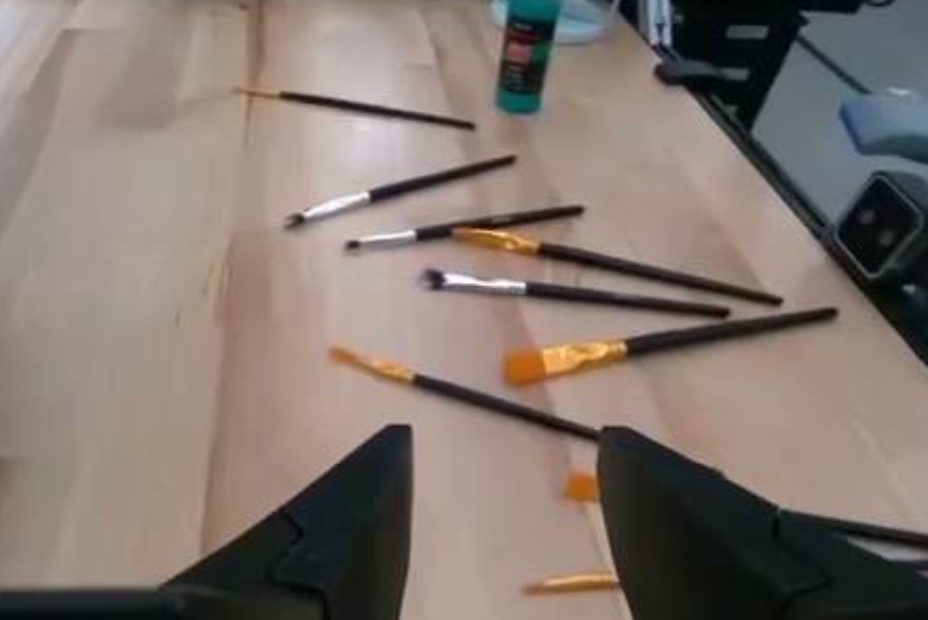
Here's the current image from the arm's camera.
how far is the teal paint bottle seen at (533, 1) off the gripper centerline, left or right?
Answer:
right 43mm
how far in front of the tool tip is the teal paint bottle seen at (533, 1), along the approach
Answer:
around 380mm
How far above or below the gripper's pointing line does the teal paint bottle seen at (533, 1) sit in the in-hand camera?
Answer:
up 111mm
